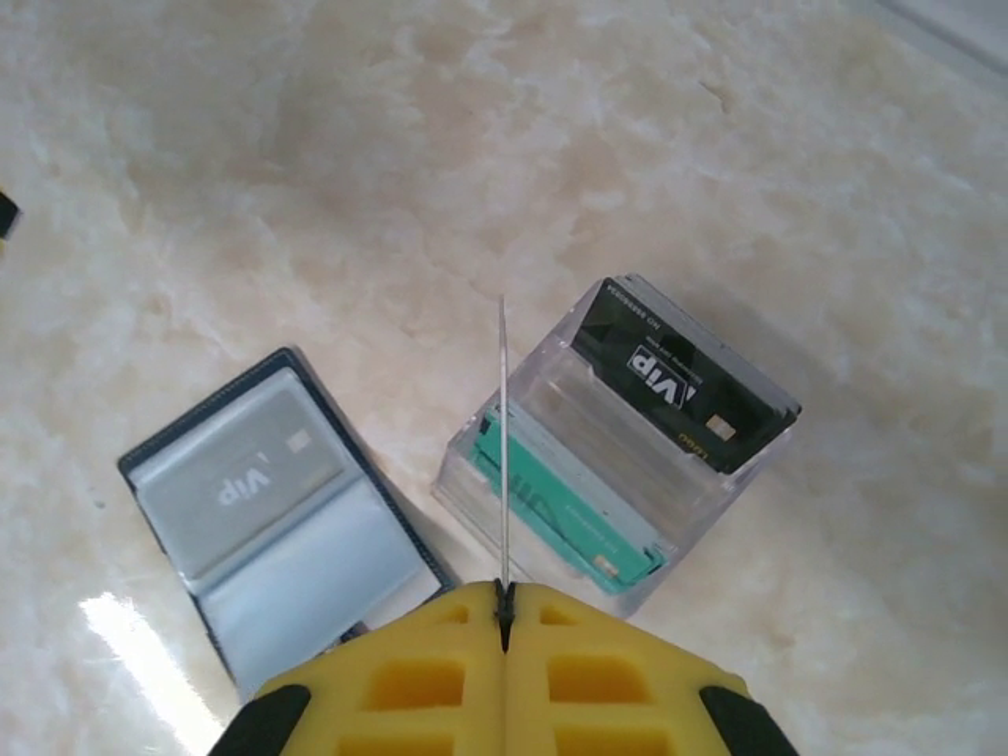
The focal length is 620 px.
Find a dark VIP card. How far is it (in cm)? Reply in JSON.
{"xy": [670, 369], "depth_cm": 25.4}
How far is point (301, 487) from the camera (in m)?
0.297
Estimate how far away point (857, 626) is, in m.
0.282
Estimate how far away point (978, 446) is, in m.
0.306
